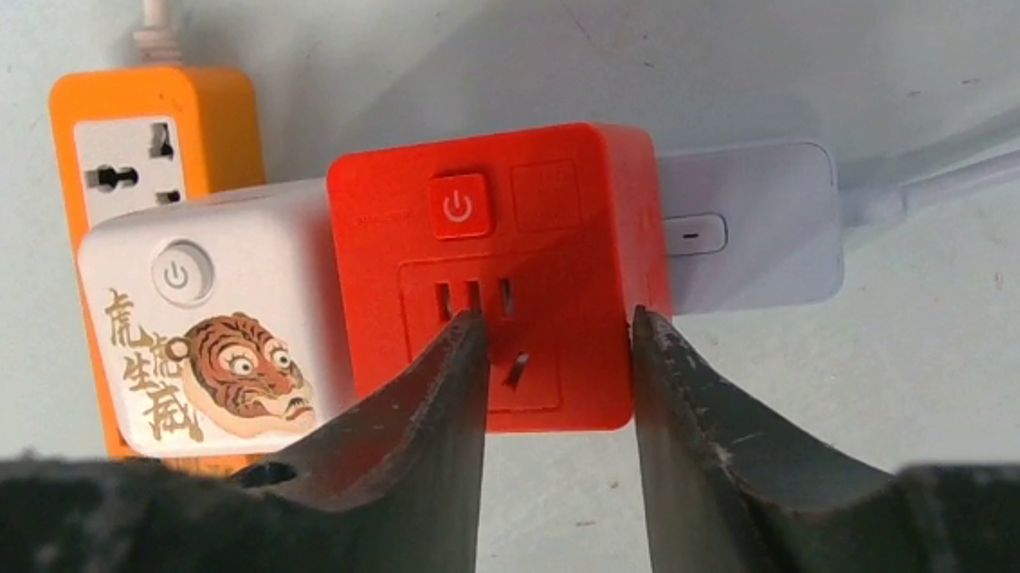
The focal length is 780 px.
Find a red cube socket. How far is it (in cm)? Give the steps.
Position in the image: (501, 226)
Opposite edges: (487, 136), (520, 432)
Size in the image = sqrt((520 - 487)^2 + (432 - 136)^2) = 298 px
Real size: about 5.7 cm
Depth = focal length * real size / size in the image = 780 * 5.7 / 298 = 14.9 cm
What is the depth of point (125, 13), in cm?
25.0
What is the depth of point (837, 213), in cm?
19.8
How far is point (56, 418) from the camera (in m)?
0.285
